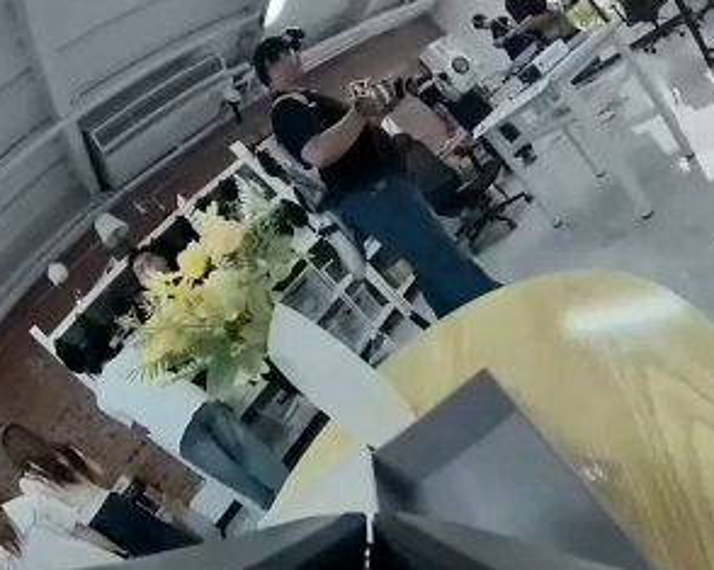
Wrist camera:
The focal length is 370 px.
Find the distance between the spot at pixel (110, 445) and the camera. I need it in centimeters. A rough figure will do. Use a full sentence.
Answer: The camera sees the spot at pixel (110, 445) at a depth of 241cm.
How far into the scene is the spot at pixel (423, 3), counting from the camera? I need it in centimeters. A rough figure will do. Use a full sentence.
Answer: Relative to the camera, the spot at pixel (423, 3) sits at a depth of 440cm.
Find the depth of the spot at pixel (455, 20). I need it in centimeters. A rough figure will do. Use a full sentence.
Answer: Relative to the camera, the spot at pixel (455, 20) sits at a depth of 445cm.
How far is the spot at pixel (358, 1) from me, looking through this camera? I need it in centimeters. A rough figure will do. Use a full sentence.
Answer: The spot at pixel (358, 1) lies at roughly 390cm from the camera.
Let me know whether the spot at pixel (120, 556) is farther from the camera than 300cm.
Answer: no
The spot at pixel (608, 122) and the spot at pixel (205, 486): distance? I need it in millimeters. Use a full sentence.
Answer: The 3D distance between the spot at pixel (608, 122) and the spot at pixel (205, 486) comes to 4511mm.
